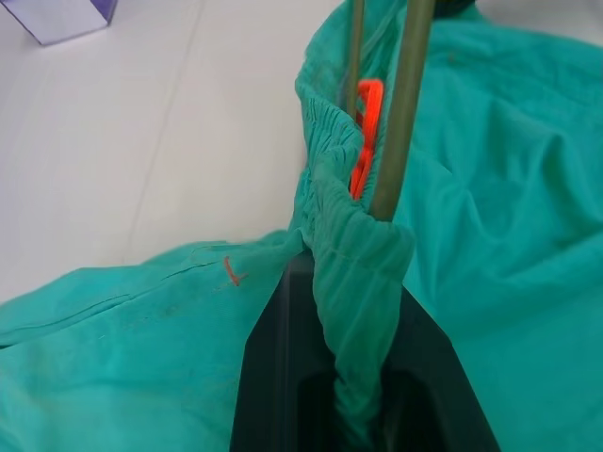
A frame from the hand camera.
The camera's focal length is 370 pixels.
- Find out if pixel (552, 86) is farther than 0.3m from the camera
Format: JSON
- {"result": false}
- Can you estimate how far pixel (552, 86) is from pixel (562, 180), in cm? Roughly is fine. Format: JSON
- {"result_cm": 7}
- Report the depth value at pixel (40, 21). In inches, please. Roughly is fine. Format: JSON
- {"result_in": 17}
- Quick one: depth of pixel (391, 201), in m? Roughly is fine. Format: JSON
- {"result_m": 0.06}
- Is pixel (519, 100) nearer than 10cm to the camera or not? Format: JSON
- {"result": false}
